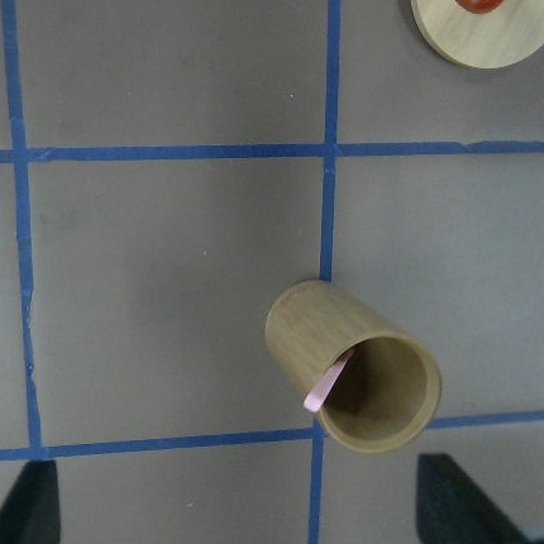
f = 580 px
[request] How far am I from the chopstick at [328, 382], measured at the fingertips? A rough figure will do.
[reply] Around 22 centimeters
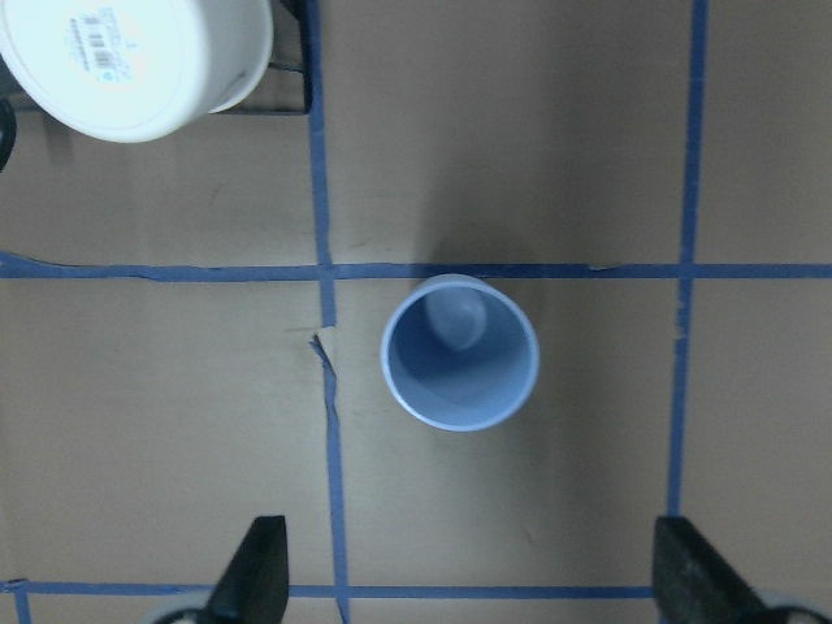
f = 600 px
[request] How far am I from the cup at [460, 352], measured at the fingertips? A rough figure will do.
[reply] Around 23 centimeters
